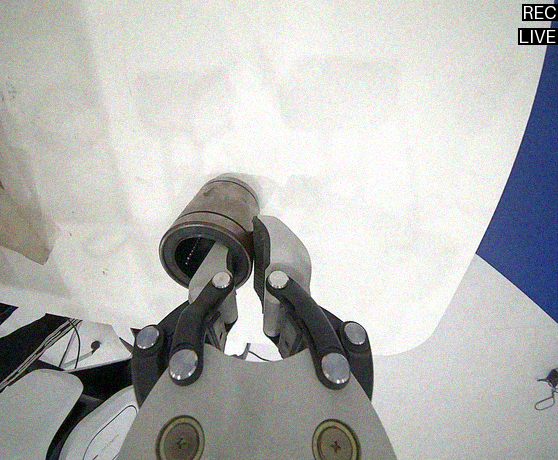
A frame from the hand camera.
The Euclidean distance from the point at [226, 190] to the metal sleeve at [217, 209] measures 0.027 m.
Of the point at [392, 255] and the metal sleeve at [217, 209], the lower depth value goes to the metal sleeve at [217, 209].
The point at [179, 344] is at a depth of 0.063 m.
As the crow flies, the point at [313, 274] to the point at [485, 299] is 1.394 m.
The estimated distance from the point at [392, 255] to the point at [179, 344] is 0.181 m.
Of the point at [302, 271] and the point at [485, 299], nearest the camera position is the point at [302, 271].
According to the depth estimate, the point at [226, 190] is 0.139 m from the camera.
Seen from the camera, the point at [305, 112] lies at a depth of 0.142 m.
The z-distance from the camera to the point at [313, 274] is 0.200 m.
